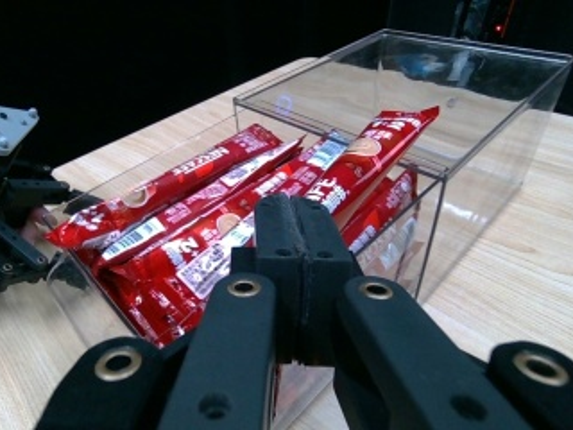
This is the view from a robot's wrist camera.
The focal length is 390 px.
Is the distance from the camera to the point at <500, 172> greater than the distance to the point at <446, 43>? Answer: no
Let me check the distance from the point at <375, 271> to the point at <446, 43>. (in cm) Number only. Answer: 23.9
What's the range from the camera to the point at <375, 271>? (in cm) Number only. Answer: 19.6
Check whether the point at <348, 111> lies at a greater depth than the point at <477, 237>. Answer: yes
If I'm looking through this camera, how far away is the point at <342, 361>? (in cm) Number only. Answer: 7.7
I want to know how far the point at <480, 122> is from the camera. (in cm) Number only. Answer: 35.3
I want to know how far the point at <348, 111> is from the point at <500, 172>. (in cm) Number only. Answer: 15.6
